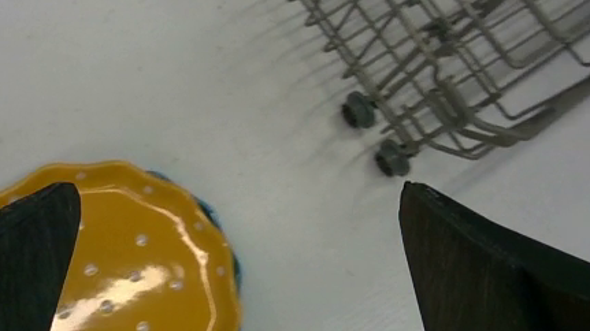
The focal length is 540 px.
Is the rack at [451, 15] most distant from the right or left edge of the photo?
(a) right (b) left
(b) left

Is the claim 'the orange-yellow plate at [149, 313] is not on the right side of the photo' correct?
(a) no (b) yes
(b) yes

